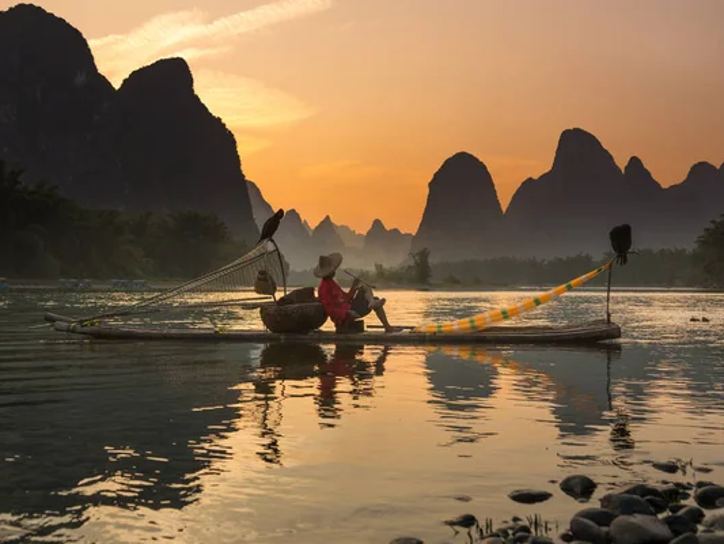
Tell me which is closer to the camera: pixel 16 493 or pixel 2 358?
pixel 16 493

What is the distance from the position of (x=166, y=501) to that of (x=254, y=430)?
9.33 ft

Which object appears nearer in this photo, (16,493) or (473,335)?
(16,493)

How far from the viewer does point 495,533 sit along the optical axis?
5605mm

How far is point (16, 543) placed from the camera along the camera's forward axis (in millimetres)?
5371

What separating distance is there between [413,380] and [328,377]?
145 cm

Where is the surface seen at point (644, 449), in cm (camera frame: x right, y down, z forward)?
(281, 176, 849)

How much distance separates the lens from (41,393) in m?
11.8

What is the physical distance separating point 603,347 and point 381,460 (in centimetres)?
1411

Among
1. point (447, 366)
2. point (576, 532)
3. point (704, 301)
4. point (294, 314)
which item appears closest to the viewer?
point (576, 532)

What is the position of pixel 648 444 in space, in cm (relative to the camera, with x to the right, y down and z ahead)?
(294, 176, 876)

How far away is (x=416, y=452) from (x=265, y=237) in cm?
1270

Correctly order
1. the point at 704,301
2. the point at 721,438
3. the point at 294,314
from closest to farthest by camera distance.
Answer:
the point at 721,438 → the point at 294,314 → the point at 704,301

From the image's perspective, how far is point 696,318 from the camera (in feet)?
116

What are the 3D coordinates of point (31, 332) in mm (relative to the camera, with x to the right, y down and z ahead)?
(-9374, 1718, 23910)

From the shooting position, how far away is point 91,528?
5691 mm

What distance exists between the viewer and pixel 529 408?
11108mm

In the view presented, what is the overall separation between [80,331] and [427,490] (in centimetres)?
1587

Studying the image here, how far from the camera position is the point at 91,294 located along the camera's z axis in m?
62.1

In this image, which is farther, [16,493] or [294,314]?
[294,314]

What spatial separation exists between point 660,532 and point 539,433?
382 cm

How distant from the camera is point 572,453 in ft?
26.9

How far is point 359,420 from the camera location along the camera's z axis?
9.99 meters
